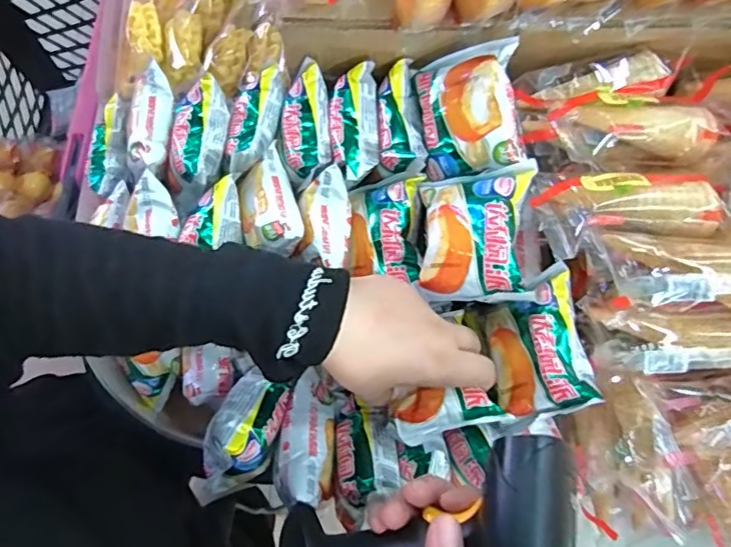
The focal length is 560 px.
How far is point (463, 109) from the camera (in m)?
0.388
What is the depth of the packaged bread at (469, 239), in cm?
37.0
